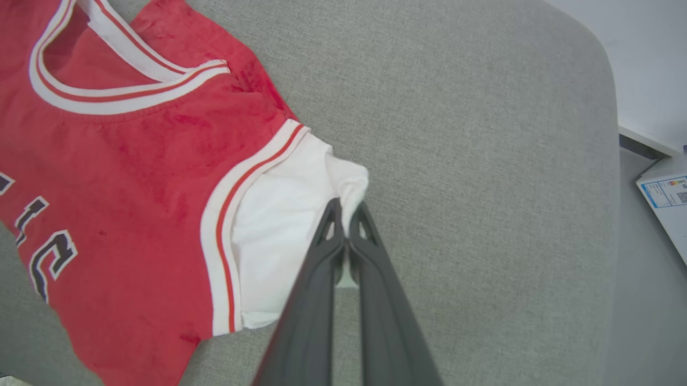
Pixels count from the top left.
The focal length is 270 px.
Measure the straight-line distance from the point at 495,181 to the point at 591,68. Answer in m.
about 0.201 meters
Measure the straight-line distance from the point at 441,136 to the point at 454,331. Answer in m.
about 0.153 meters
Measure the straight-line distance from the point at 88,69 to the point at 60,225. Answer in m.
about 0.110 meters
